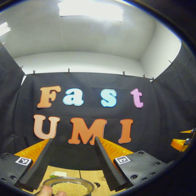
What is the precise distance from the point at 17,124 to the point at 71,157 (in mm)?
734

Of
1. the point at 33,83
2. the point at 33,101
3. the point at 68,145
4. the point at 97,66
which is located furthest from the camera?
the point at 97,66

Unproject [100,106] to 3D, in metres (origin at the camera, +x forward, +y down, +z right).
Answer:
(0.940, 0.097, 0.033)

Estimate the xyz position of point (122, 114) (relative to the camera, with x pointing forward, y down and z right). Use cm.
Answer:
(92.1, 20.4, 27.6)

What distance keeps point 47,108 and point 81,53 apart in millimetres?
2074

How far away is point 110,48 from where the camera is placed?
2.132 m

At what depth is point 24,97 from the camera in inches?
31.46

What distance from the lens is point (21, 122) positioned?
67.1 centimetres

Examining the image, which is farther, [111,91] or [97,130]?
[111,91]

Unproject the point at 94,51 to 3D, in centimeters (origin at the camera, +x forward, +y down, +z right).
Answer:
(225.2, -155.3, 0.2)

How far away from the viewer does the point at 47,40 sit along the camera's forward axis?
153.5 cm

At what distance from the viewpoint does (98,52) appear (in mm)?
2314

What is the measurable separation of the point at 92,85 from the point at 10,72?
1136 mm

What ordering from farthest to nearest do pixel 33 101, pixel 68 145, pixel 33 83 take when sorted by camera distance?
1. pixel 33 83
2. pixel 33 101
3. pixel 68 145

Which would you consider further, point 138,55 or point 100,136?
point 138,55

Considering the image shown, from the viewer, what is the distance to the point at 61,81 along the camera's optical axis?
1.068m

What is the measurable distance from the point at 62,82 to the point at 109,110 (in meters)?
0.712

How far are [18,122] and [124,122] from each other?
47.18 inches

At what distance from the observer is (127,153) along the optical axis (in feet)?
0.287

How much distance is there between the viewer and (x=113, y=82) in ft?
3.726

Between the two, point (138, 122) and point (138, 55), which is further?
point (138, 55)

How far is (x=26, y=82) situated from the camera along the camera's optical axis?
92.1 centimetres

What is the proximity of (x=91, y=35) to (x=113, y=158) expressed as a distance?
7.967ft
